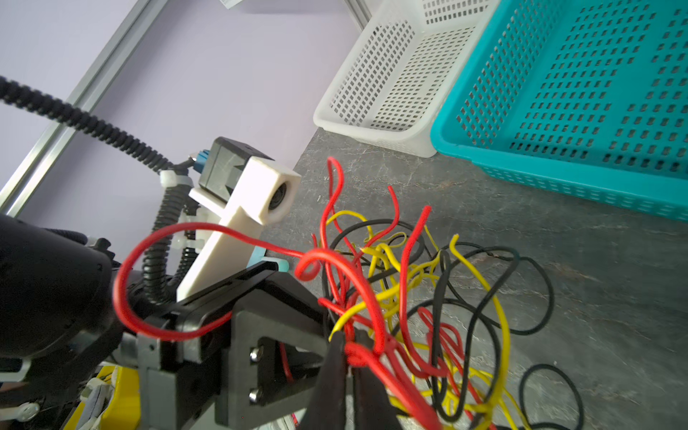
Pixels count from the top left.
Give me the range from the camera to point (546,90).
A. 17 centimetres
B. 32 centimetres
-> B. 32 centimetres
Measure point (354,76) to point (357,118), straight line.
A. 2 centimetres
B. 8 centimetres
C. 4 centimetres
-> B. 8 centimetres
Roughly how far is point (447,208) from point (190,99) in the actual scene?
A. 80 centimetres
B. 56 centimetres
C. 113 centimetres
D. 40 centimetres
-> B. 56 centimetres
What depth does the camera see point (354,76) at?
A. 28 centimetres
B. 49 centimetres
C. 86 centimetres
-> B. 49 centimetres
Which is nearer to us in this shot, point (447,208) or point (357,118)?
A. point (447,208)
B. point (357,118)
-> A. point (447,208)
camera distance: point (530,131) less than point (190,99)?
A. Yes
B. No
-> A. Yes
